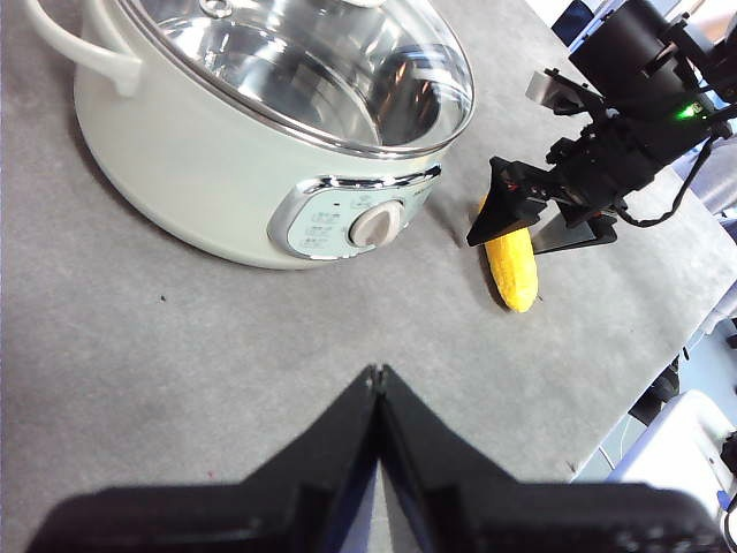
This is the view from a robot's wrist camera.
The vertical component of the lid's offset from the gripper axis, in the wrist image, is 3.2 in up.
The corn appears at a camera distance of 18.5 in.
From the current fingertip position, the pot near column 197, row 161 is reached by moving 3.8 in to the left, 1.2 in up and 6.7 in forward.
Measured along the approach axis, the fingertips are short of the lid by 14.3 in.
